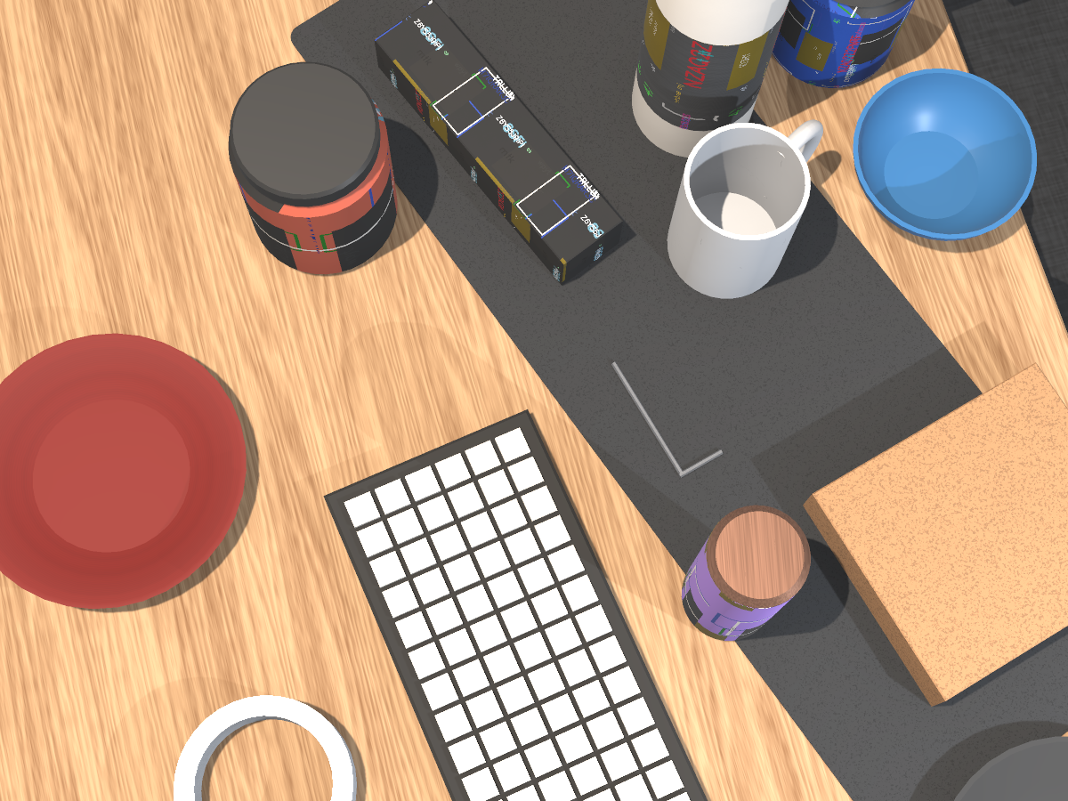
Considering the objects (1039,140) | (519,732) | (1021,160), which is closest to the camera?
(519,732)

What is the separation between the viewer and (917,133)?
107.0 cm

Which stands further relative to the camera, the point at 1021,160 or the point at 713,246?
the point at 1021,160

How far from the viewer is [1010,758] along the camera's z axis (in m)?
0.951

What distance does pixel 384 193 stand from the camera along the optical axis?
986mm

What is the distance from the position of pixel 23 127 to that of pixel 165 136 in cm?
8.8

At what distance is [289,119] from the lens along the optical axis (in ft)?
3.083

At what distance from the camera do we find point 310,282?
1041 mm

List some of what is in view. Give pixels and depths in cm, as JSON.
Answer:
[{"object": "plate", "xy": [114, 470], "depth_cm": 100.3}, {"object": "jar", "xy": [313, 167], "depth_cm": 93.2}]

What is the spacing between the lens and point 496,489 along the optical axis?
0.991 meters

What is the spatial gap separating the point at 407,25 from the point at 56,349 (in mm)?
287

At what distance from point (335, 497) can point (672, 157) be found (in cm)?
29.9

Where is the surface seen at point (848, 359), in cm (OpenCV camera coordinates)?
(19.0, -2.5, 103.3)

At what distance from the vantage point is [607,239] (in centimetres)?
102.5

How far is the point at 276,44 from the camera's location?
1082 mm

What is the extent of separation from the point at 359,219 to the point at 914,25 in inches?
15.30

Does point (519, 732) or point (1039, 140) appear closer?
point (519, 732)

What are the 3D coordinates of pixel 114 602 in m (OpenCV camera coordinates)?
(-0.237, 0.114, 0.964)
